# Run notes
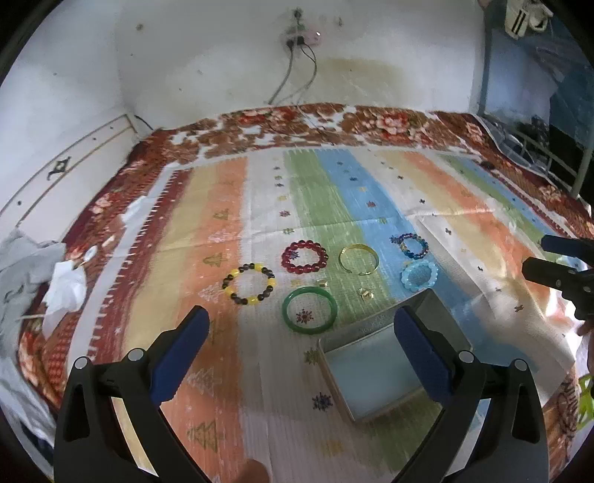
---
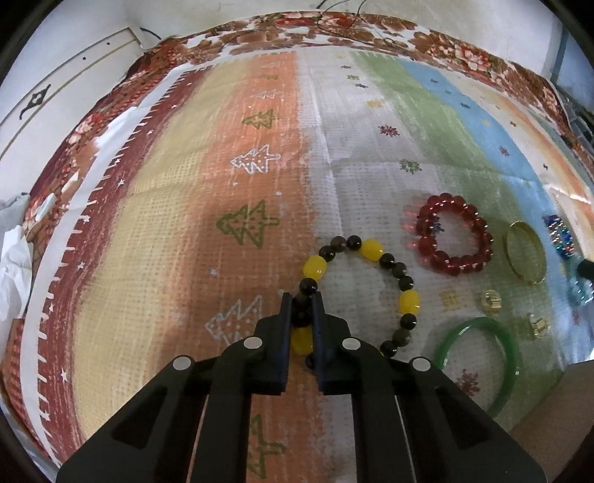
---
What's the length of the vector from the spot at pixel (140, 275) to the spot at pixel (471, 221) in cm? 25.6
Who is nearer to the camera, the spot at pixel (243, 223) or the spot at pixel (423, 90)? spot at pixel (243, 223)
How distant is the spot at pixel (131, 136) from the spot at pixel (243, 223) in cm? 27.5
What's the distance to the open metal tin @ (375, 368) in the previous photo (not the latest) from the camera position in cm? 23.1
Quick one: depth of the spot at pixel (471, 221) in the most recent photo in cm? 14.8
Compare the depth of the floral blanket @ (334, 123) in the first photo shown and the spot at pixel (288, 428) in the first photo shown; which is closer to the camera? spot at pixel (288, 428) in the first photo shown
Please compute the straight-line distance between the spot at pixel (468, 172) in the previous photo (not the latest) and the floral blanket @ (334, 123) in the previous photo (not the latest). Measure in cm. 61.6
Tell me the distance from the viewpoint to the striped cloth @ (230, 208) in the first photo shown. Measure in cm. 48.6
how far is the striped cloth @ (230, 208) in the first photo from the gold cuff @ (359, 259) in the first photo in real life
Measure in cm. 29.8
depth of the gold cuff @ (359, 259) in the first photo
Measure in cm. 37.1
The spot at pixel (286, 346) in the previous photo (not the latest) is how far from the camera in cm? 26.3
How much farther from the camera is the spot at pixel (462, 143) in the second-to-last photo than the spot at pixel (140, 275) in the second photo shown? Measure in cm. 75.2
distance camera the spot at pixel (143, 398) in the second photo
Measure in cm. 4.3
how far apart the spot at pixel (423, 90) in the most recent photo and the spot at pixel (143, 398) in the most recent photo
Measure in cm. 45.4
